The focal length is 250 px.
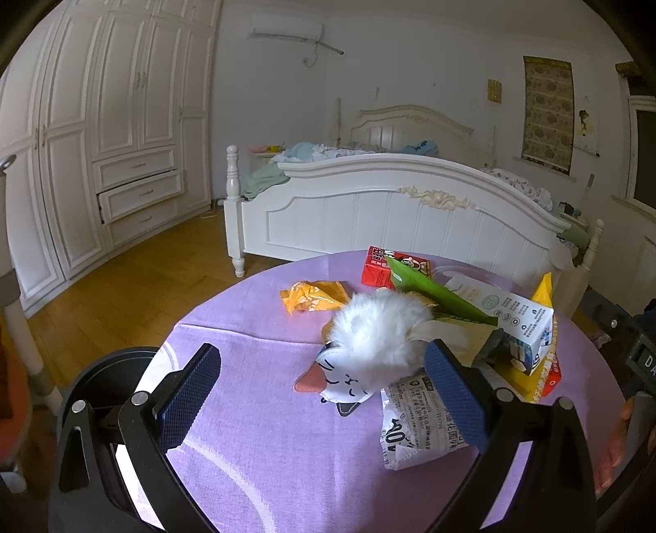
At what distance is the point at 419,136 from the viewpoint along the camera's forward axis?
238.8 cm

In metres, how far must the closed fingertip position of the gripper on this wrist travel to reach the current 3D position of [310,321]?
0.131

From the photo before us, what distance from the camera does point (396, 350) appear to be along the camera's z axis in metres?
0.139

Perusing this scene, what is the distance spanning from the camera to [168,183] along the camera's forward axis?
71.72 inches

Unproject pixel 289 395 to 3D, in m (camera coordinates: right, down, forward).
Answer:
(-0.025, 0.096, 0.182)

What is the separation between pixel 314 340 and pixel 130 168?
207.9cm

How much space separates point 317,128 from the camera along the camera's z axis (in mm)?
2703

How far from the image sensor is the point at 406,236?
1006mm

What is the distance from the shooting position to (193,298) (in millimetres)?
1152

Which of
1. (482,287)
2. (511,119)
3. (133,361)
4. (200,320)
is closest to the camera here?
(482,287)

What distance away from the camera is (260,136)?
245.2 centimetres

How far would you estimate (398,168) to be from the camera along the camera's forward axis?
0.870 metres

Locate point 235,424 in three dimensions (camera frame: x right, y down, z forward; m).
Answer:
(-0.061, 0.108, 0.151)

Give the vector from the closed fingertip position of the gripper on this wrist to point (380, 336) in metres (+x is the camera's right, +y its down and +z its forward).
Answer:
(0.035, 0.003, 0.014)

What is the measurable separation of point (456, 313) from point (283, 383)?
154 mm

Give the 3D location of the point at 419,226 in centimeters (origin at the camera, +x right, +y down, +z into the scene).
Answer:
(40.0, -19.3, 96.8)

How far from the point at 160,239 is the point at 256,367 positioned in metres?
2.035

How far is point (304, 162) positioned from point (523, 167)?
2.595 metres

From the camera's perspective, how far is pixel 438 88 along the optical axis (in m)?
2.055

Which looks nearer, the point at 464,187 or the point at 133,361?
the point at 133,361

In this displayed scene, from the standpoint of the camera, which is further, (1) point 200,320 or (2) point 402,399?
(1) point 200,320

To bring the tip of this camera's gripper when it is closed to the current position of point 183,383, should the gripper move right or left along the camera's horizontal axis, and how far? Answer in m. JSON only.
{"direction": "left", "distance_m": 0.048}

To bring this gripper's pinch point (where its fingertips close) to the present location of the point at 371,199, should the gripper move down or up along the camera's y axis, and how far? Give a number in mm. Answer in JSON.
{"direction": "up", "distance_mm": 335}

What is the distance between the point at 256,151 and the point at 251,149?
9.6 centimetres

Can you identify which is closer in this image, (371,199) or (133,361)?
(133,361)

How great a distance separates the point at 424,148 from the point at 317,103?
136.7cm

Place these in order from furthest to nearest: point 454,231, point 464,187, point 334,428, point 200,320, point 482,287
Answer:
point 454,231
point 464,187
point 200,320
point 482,287
point 334,428
